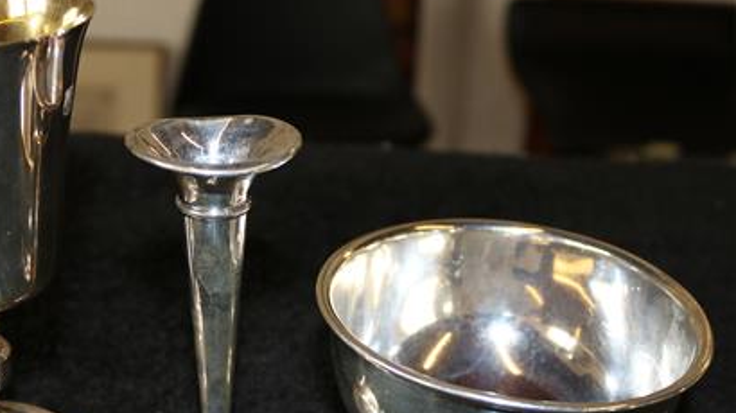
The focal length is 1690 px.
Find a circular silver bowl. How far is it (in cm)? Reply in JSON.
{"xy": [505, 367], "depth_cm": 53.0}
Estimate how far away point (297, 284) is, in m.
0.604
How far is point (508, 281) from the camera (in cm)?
53.7
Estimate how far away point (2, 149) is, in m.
0.438
